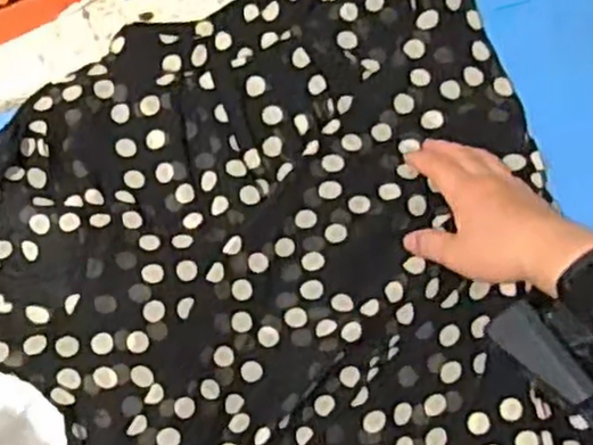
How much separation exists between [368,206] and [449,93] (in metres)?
0.110

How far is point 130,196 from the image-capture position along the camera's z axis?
22.91 inches

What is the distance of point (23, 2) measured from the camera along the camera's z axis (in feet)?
2.029

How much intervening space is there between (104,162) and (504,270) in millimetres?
294

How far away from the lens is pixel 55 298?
52.0cm

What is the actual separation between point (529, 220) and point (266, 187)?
19.0 cm

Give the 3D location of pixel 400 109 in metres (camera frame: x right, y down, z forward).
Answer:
(0.074, -0.084, 0.633)

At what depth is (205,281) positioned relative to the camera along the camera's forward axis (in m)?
0.557

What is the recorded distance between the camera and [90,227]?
0.547m

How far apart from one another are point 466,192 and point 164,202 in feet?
0.707

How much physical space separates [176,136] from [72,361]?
19.6 centimetres

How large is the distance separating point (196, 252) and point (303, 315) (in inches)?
3.59

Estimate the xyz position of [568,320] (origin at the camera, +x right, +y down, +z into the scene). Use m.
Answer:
(0.152, 0.058, 0.483)

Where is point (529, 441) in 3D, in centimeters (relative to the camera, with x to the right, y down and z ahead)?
(15.9, 15.5, 57.6)

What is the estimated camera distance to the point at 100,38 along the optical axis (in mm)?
660

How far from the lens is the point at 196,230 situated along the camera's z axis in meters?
0.580

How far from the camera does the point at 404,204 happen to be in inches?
24.49

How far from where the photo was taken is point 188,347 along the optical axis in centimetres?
54.4
